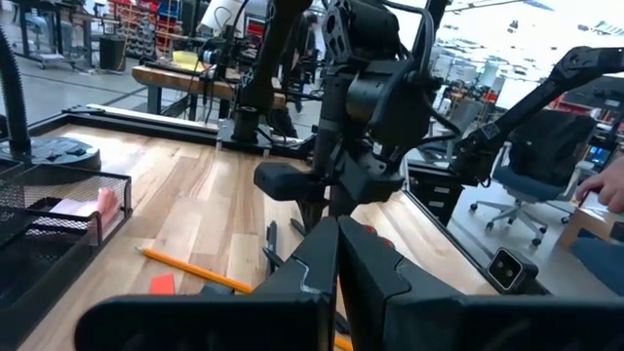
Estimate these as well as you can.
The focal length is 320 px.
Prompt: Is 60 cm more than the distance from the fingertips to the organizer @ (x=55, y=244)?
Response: Yes.

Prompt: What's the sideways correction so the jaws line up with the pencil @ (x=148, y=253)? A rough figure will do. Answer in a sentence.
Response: The side offset from the fingertips to the pencil @ (x=148, y=253) works out to 19 cm left.

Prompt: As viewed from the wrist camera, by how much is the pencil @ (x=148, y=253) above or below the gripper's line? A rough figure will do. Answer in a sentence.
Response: In the eye-in-hand camera, the up/down gap between the gripper's aim and the pencil @ (x=148, y=253) is 14 cm down.

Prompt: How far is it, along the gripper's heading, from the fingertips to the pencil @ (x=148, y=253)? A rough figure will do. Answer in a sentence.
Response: Depth-wise, along the approach, the pencil @ (x=148, y=253) lies in front of the fingers by 20 cm.

